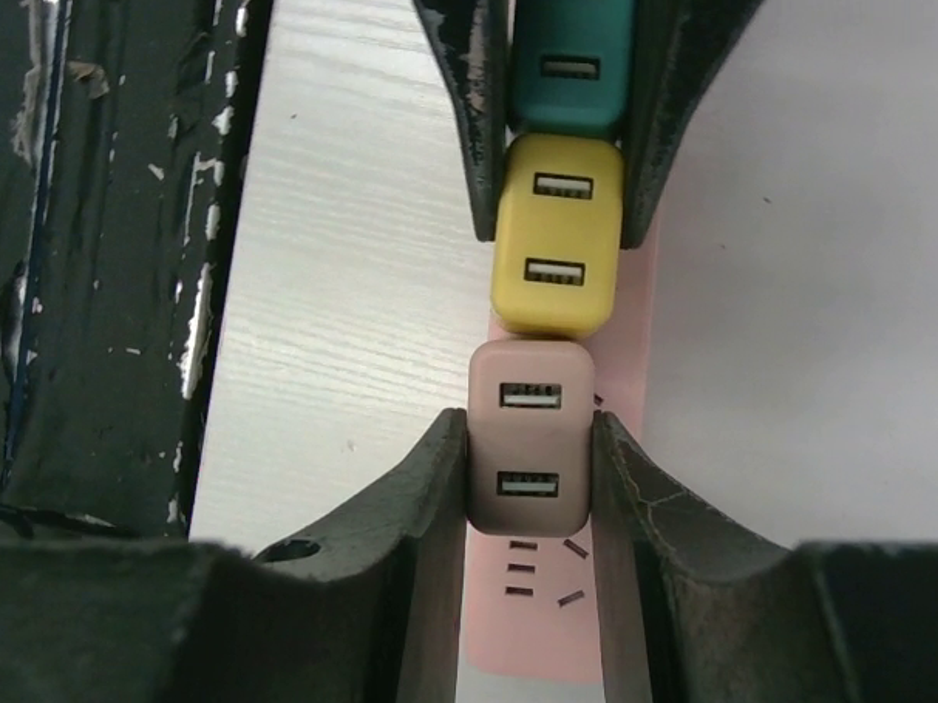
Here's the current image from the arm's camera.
In a Cartesian frame with y pointing up over the image, would subtracting the y of the pink power strip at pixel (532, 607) from the y of the yellow plug give a positive or negative number?

positive

If the picture loses rows of pixels from its bottom, does the yellow plug outlast the pink power strip?

yes

